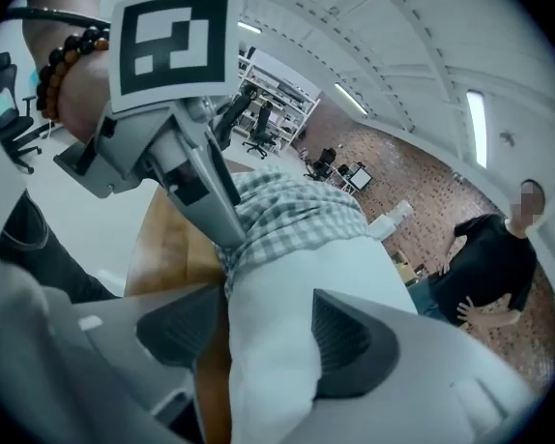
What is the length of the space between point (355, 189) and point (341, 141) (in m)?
2.172

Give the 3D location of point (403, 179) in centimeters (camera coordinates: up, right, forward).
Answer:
(84.8, 265.7, 249.3)

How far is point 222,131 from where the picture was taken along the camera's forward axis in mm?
1348

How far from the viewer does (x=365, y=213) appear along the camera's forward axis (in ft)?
10.095

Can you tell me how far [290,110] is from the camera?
3.342 m

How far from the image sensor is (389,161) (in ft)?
9.348

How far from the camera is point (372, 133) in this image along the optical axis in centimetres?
336.9

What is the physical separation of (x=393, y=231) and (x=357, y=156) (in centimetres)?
243.0

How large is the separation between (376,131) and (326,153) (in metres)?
1.651

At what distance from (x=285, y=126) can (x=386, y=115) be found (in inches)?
110.90

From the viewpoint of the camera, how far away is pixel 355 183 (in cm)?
317.4

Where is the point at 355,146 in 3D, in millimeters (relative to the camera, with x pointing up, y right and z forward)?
(2196, 2333, 3786)

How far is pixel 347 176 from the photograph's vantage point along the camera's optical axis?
10.624 ft

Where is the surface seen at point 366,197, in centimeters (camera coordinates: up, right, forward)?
(54.4, 210.3, 315.4)

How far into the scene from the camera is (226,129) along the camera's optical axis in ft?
4.474

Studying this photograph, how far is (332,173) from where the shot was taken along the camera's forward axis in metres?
3.747
